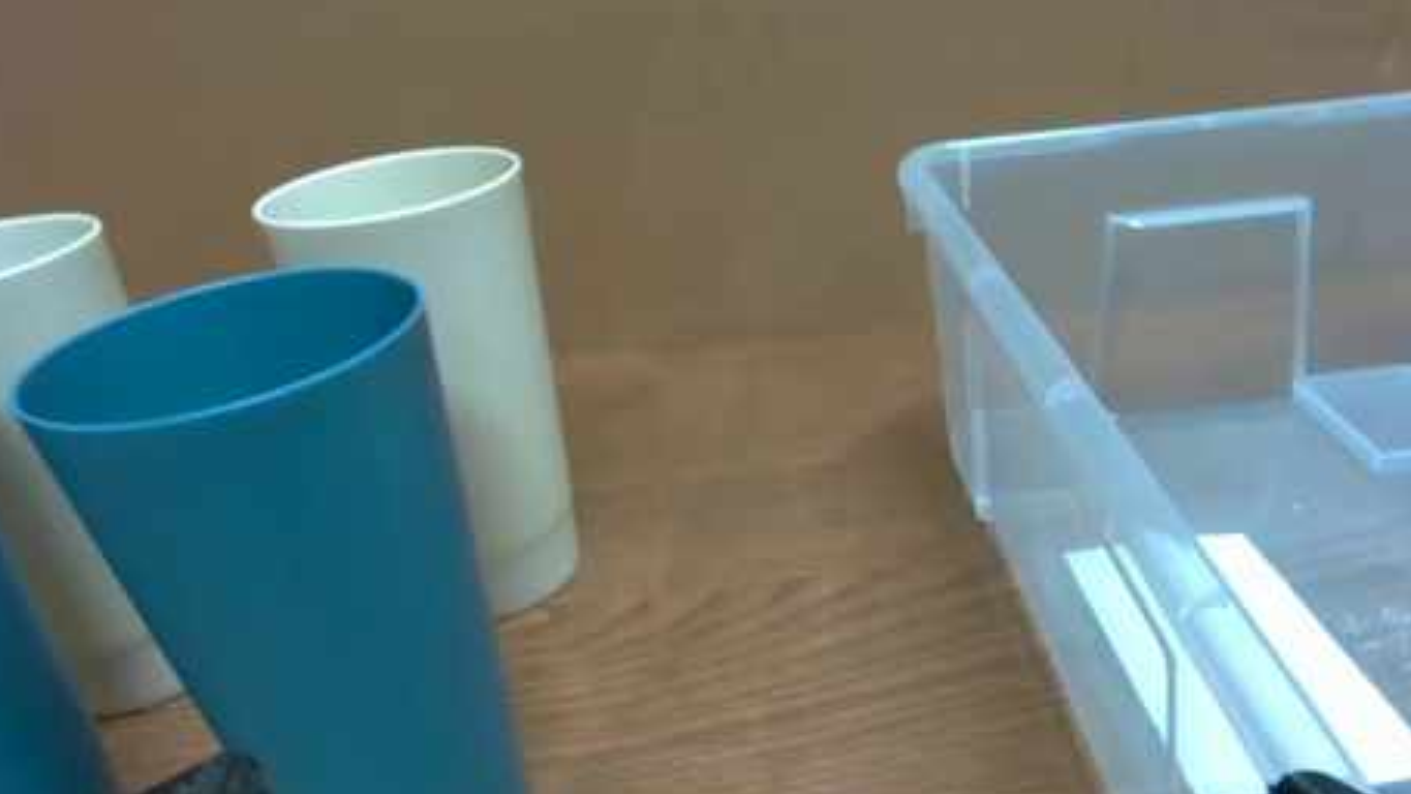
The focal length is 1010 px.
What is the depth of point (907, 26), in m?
0.537
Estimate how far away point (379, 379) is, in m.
0.221
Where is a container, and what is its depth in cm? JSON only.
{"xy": [1353, 333], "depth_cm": 46.7}
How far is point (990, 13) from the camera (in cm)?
53.7
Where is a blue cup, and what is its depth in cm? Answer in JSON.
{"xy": [231, 417], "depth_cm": 20.0}
